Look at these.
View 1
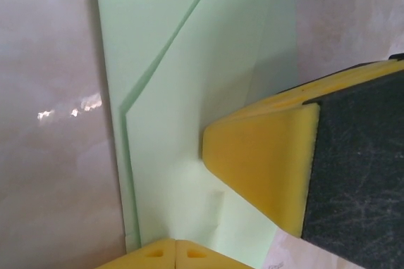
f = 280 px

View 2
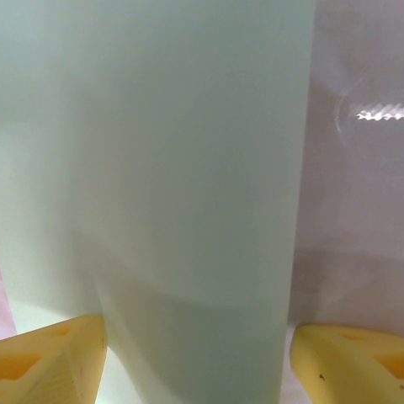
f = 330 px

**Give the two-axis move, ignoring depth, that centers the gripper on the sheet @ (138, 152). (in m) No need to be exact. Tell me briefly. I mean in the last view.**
About 0.01 m to the left and 0.05 m up.

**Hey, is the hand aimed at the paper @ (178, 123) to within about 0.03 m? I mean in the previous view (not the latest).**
no

